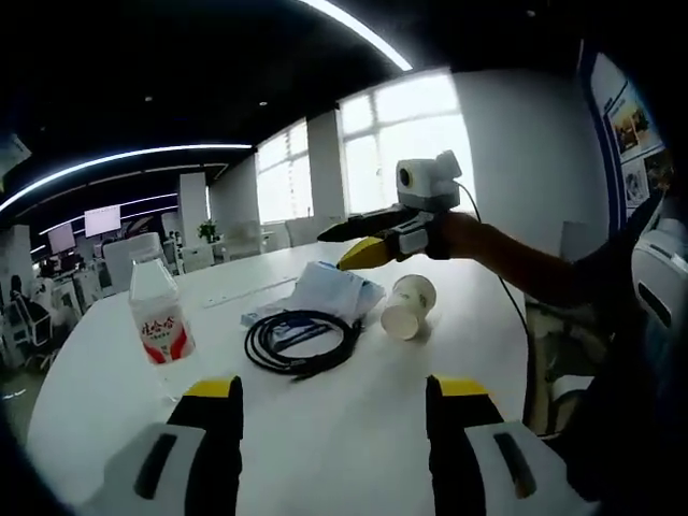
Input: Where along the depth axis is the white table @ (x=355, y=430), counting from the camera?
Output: 15.7 centimeters
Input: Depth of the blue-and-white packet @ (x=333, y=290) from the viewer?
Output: 38.2 centimeters
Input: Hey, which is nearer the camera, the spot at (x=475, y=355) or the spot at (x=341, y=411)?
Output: the spot at (x=341, y=411)
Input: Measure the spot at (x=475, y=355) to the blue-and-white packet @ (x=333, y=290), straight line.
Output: 24.5 centimeters
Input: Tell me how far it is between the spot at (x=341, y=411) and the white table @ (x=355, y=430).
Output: 2.7 centimeters
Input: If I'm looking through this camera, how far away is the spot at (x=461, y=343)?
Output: 26.0 centimeters
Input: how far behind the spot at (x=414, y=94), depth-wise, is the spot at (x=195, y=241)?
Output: 311.4 centimeters
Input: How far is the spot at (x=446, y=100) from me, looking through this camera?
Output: 178.9 centimeters
